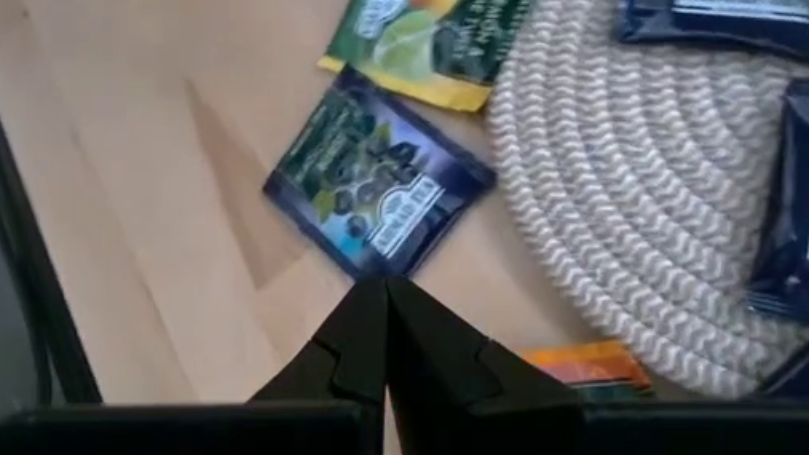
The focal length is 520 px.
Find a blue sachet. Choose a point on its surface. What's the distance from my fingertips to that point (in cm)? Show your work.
Where the fingertips would meet: at (390, 293), depth ≈ 10.9 cm
Blue sachet: at (375, 182), depth ≈ 20.0 cm
Ahead = object depth - fingertip depth = 20.0 - 10.9 = 9.1 cm
Right of the fingertips ≈ 0.3 cm
Down from the fingertips ≈ -2.7 cm
Total distance = √(ahead² + right² + down²) = √(9.1² + 0.3² + (-2.7)²) = 9.5 cm
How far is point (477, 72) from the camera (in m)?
0.186
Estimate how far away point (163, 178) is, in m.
0.255
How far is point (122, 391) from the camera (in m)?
0.245
